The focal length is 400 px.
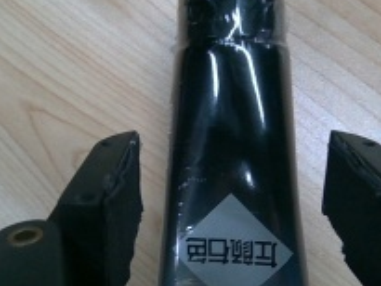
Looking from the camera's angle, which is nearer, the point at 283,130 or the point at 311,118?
the point at 283,130

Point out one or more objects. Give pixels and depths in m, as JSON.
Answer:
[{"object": "black tube", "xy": [233, 167], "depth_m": 0.118}]

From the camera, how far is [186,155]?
12.2cm

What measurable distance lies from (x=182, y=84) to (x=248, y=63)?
0.069 ft

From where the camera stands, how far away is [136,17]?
0.556 ft

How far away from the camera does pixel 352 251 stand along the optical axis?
0.09 m

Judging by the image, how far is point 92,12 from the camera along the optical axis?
0.563 feet

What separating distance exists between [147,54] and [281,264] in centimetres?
10.2

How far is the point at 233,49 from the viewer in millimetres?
123

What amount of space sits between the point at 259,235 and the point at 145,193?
2.60 inches

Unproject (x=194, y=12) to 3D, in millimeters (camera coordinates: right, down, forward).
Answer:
(1, -42, 128)

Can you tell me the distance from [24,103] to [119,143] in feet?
0.30

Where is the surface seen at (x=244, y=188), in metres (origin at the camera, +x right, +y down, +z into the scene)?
(0.015, 0.012, 0.108)

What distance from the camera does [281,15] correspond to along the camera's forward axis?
5.14 inches

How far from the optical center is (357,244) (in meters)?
0.09

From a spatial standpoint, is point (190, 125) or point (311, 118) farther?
point (311, 118)

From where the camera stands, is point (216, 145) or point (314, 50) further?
point (314, 50)

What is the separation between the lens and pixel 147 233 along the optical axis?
0.16m
